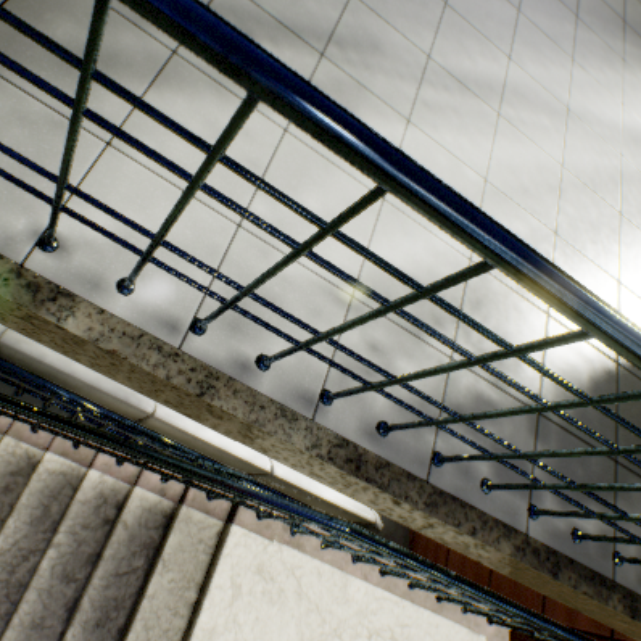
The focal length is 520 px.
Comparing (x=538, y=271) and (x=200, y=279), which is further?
(x=200, y=279)

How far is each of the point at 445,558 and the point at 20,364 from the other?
13.3 ft

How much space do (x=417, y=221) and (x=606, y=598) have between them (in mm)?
1671

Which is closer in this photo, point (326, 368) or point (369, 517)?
point (326, 368)

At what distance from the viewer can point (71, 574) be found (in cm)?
314

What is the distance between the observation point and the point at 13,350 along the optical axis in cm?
339

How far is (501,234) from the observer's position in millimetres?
858

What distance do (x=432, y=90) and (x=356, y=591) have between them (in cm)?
313

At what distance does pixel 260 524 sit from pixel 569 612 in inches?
90.4

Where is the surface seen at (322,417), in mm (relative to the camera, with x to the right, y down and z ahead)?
(-1, 318, 1742)

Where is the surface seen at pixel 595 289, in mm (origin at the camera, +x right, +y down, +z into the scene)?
(1401, -174, 2822)

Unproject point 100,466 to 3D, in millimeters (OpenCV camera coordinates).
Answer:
(-1482, 969, 3376)

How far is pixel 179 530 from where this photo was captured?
127 inches

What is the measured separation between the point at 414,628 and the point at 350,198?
3.13 meters

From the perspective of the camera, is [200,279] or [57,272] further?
[200,279]

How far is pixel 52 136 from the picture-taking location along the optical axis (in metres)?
1.48

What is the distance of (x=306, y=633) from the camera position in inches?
131

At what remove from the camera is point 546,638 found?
3713 mm

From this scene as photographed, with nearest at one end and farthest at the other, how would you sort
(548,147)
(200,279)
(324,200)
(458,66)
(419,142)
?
(200,279)
(324,200)
(419,142)
(458,66)
(548,147)

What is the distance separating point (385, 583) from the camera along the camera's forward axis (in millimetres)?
3717

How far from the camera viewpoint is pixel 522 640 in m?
4.07

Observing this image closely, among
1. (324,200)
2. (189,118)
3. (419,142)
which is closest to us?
(189,118)

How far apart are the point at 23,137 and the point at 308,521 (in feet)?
6.83
